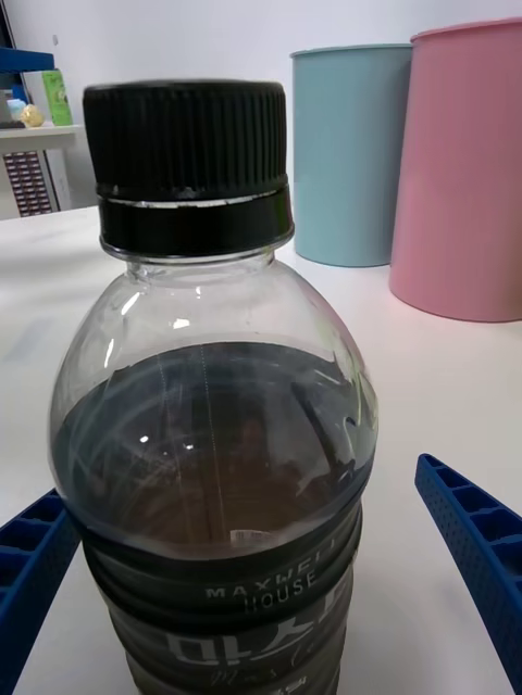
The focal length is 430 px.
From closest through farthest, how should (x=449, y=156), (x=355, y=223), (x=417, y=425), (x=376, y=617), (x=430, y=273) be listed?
1. (x=376, y=617)
2. (x=417, y=425)
3. (x=449, y=156)
4. (x=430, y=273)
5. (x=355, y=223)

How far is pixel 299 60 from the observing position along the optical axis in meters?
0.447

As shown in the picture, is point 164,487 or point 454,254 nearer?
point 164,487

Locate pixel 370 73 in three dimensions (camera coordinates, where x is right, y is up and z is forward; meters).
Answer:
(0.111, 0.272, 0.413)

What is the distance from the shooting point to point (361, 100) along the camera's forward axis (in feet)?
1.404

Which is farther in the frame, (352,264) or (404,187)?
(352,264)

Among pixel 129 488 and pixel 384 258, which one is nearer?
pixel 129 488

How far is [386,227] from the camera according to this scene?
0.503 meters

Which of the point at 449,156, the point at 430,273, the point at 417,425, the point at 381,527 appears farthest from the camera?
the point at 430,273

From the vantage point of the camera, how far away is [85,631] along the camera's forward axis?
169 mm

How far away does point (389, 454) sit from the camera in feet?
0.825

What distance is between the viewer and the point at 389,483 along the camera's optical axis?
9.13 inches

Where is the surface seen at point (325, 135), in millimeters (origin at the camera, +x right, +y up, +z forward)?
(75, 234, 461)

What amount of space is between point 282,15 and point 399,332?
24.12 inches

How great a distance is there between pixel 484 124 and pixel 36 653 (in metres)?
0.415

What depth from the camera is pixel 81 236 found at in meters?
0.680

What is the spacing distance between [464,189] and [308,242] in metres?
0.222

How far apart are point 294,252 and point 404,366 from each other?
0.969ft

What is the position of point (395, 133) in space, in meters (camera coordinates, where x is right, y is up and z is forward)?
(0.146, 0.229, 0.445)

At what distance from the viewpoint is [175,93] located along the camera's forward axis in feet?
0.228

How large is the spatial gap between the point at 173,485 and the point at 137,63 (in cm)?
145.1

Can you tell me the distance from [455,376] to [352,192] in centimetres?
25.7

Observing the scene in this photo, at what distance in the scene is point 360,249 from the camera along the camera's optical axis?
1.684 feet
